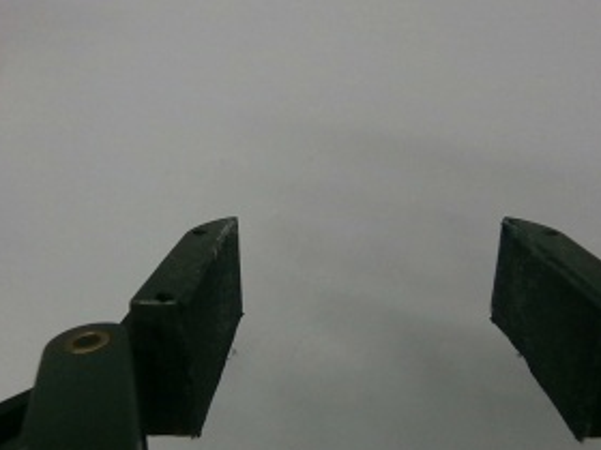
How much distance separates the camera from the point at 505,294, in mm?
It's 94 millimetres away.
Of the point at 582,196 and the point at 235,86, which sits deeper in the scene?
I'd go with the point at 235,86.
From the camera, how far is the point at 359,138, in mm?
Maybe 166 millimetres.
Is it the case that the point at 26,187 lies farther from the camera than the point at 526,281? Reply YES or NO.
YES
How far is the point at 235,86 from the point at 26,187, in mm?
About 83 millimetres apart.
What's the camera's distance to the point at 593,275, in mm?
Somewhere near 72 millimetres.
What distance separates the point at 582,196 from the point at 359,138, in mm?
I get 76 millimetres.
